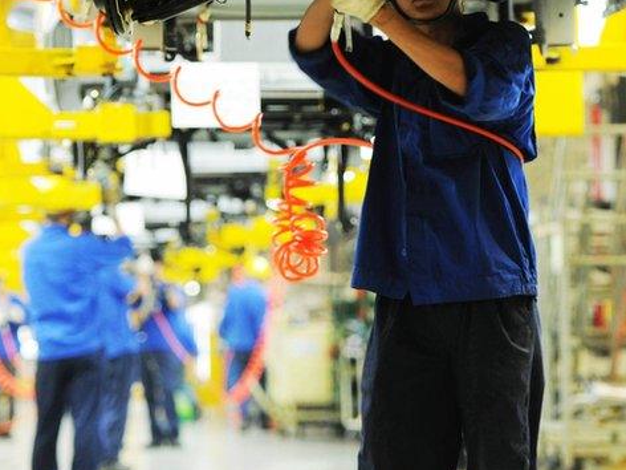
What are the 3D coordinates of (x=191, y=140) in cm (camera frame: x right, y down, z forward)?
(-54, -43, 764)

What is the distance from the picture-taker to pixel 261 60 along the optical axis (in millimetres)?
6368

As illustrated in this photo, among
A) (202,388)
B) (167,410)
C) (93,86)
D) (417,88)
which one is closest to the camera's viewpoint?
(417,88)

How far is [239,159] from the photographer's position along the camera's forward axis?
32.0 ft

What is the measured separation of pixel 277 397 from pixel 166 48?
12422mm

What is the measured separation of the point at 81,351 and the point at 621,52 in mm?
4066

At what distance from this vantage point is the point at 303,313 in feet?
66.2

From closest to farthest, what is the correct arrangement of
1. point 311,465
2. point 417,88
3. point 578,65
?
point 417,88, point 578,65, point 311,465

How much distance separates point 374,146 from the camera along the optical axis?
3.72m

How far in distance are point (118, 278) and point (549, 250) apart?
2.55 meters

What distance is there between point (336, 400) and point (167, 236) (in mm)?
2436

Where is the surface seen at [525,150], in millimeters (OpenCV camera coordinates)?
(461, -182, 3649)

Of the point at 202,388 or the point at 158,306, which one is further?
the point at 202,388

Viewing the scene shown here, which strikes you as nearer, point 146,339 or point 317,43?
point 317,43

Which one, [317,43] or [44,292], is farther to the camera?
[44,292]

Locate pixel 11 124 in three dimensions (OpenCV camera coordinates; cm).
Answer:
(-125, -46, 707)

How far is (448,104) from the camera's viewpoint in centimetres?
349

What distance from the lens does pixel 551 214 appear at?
31.3 feet

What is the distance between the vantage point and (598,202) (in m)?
10.2

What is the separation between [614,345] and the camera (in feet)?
32.9

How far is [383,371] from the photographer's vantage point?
141 inches

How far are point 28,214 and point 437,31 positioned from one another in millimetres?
7764

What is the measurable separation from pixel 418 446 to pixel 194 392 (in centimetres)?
2176
